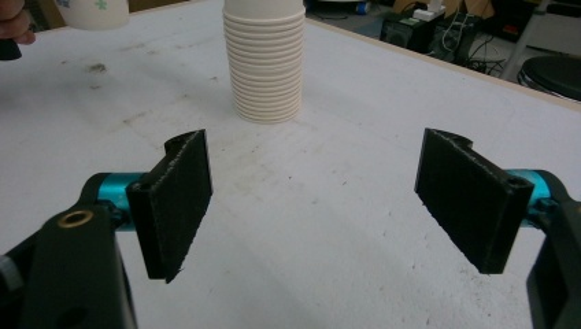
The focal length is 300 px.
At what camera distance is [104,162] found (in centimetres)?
25.2

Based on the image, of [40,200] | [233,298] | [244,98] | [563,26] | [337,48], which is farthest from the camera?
[563,26]

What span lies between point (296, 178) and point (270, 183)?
0.022 meters

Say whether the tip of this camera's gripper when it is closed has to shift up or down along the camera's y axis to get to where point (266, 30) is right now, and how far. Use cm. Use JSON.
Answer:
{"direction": "up", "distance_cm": 11.5}

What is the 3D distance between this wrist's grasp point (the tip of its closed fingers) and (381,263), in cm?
10.9

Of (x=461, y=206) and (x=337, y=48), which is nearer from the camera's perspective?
(x=461, y=206)

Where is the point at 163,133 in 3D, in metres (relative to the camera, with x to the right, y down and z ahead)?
(-0.121, -0.029, 0.284)

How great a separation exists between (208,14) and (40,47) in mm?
269

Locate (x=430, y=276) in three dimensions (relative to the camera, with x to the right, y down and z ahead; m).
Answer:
(0.088, 0.070, 0.184)

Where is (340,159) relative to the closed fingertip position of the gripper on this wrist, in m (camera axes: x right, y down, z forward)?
(0.036, -0.010, 0.150)

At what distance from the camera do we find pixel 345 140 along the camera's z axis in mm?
283

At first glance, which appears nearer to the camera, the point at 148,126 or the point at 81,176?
the point at 81,176

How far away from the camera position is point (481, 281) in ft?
0.600

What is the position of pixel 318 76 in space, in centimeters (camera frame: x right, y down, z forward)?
(3.6, -11.2, 38.0)

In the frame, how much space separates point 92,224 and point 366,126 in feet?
0.882

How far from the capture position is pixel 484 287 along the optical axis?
0.591 feet

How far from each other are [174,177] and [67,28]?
56.5cm

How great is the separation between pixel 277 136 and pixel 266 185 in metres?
0.065

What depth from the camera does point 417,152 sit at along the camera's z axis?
27.2 cm

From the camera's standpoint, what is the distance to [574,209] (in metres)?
0.069

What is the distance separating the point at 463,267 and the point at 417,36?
60.74 inches

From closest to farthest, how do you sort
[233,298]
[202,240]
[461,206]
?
[461,206]
[233,298]
[202,240]

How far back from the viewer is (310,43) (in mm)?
461

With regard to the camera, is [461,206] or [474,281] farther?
[474,281]

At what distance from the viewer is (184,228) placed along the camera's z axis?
88 mm

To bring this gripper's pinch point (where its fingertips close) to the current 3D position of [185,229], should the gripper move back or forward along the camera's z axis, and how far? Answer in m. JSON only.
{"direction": "back", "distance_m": 0.024}

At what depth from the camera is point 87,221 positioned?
66 millimetres
